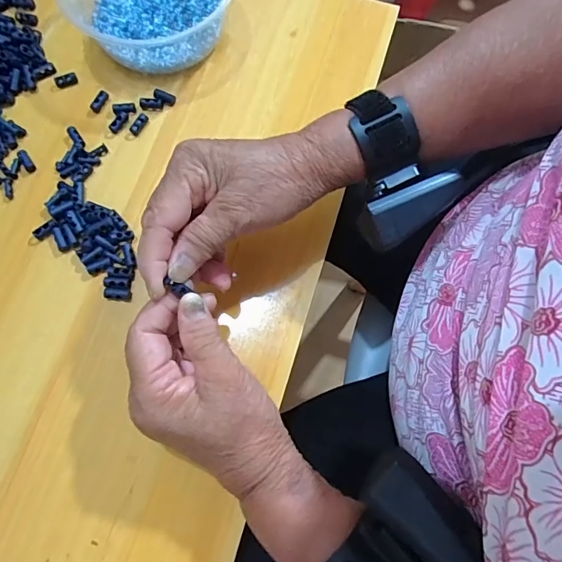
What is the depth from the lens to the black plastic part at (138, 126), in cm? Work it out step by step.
Edge pixels: (146, 114), (132, 134)
True size across the line of sight: about 2.0 cm
Size in pixels = sqrt((146 - 132)^2 + (134 - 114)^2) = 24 px
Focal length: about 430 px
Depth = focal length * true size / size in pixels = 430 * 2.0 / 24 = 35.8 cm
